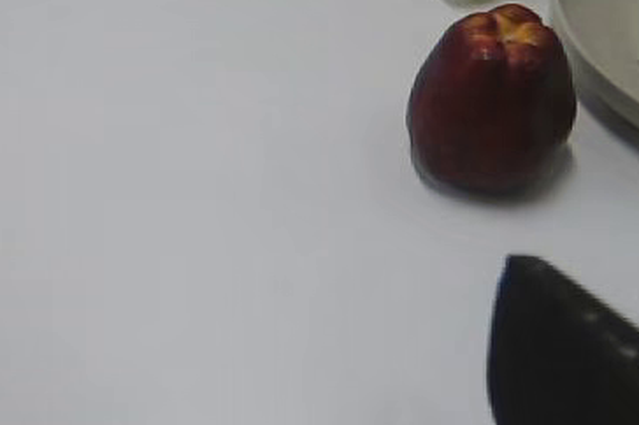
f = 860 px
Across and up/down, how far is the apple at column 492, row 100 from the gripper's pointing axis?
11 cm right, 6 cm down.
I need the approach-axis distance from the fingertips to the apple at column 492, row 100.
24 cm.
